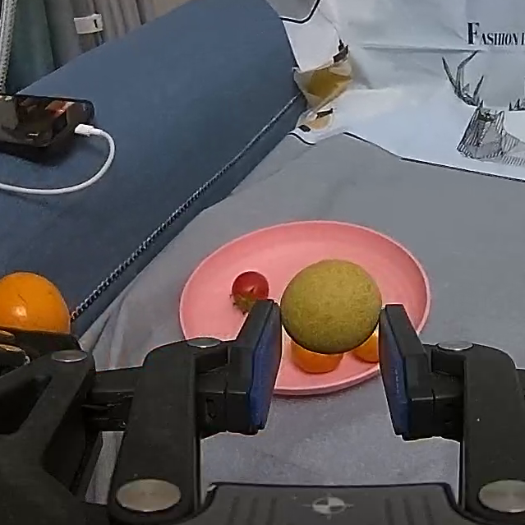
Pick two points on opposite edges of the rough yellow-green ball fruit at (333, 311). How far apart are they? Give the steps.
Actual size ≈ 2.3 cm
Edges: (310, 265), (352, 349)
Apparent size = √((352 - 310)² + (349 - 265)²) = 94 px
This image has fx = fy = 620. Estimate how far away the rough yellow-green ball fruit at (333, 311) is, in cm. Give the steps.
Distance = focal length · actual size / apparent size = 620 · 2.3 / 94 = 15.2 cm
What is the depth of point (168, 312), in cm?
48.9
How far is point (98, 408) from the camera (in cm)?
8.6
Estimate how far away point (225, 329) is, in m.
0.482
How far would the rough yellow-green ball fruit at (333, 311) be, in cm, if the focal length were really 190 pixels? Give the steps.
Distance = focal length · actual size / apparent size = 190 · 2.3 / 94 = 4.6 cm
